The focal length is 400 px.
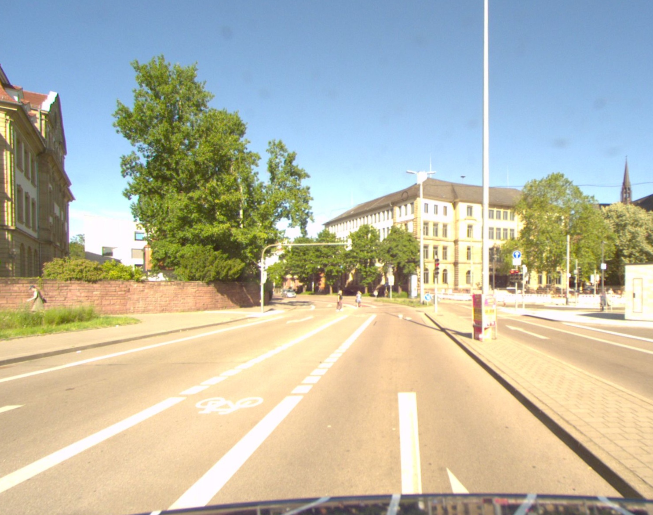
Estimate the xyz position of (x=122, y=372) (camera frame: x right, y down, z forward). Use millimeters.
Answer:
(-4374, 2609, 9661)

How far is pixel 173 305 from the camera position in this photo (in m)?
30.6

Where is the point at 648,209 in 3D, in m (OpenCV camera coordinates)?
(53.07, -8.26, 58.39)

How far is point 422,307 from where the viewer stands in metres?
33.4

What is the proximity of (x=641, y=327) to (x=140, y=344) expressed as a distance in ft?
63.8

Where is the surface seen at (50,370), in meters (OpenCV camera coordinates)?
(-6.24, 2.70, 10.46)

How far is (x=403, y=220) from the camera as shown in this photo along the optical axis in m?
79.3

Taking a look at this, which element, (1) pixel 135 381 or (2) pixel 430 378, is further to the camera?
(1) pixel 135 381

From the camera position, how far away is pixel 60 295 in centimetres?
2581

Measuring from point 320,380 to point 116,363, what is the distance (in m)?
6.13

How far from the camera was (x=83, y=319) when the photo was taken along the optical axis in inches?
775

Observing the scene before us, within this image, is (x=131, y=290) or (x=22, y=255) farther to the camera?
(x=22, y=255)

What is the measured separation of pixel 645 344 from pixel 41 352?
1782cm

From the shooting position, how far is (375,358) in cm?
965

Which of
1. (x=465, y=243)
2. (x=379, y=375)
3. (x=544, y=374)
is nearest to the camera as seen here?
(x=544, y=374)

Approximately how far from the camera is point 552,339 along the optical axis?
11.9 m

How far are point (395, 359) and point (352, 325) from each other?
9400mm

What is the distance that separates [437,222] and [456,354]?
70791 mm

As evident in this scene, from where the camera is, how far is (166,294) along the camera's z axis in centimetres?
3028

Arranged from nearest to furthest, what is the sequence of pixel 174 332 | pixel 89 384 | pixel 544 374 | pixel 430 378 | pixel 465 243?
pixel 544 374
pixel 430 378
pixel 89 384
pixel 174 332
pixel 465 243

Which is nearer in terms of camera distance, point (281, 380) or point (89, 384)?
point (281, 380)

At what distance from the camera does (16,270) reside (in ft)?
116

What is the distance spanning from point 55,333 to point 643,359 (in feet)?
63.2
